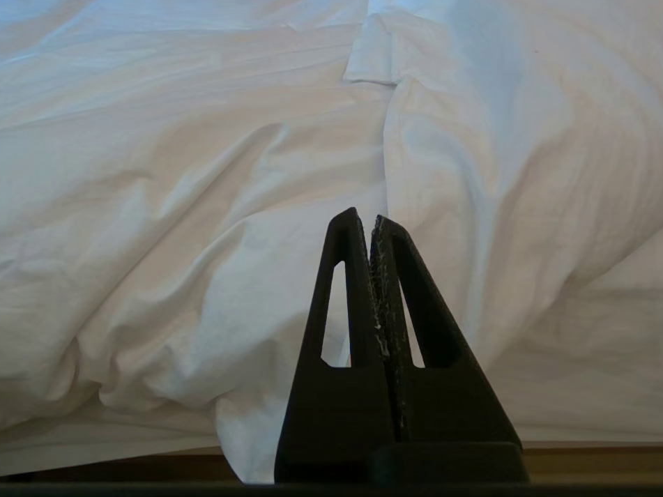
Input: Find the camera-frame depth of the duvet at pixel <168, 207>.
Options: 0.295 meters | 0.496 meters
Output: 0.295 meters
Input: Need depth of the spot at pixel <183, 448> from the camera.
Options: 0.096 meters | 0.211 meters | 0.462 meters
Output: 0.462 meters
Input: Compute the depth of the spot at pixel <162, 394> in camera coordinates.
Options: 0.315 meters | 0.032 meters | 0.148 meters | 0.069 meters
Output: 0.315 meters
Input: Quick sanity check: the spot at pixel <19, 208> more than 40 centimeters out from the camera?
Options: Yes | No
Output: No
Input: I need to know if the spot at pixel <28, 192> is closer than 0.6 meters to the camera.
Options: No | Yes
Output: Yes
